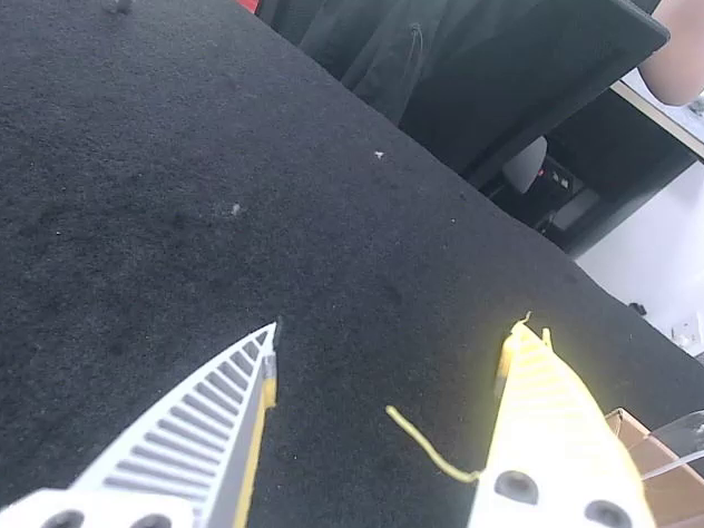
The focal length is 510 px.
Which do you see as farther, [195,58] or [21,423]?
[195,58]

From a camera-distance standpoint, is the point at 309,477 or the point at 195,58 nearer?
the point at 309,477

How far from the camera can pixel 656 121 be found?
1.42m

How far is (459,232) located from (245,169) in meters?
0.16

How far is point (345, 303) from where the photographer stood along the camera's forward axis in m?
0.26

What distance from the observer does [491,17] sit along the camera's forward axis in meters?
0.54

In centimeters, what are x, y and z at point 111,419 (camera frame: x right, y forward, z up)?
(-8.3, 17.4, -5.4)

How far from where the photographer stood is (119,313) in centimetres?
19.9

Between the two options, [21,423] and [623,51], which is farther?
[623,51]

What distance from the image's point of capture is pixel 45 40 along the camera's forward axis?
282 millimetres

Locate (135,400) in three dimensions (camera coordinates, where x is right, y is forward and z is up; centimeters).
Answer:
(-7.8, 18.1, -4.9)

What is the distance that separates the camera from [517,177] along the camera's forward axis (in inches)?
32.08

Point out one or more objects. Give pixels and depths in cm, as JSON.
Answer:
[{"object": "box", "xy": [652, 447], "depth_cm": 21.1}]

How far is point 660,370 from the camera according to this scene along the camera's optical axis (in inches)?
14.87

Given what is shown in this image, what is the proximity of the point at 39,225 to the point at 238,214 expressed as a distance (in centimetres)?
9.3

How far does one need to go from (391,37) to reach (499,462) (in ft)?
1.87

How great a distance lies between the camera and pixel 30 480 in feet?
0.50

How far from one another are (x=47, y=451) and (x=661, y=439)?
0.747 feet
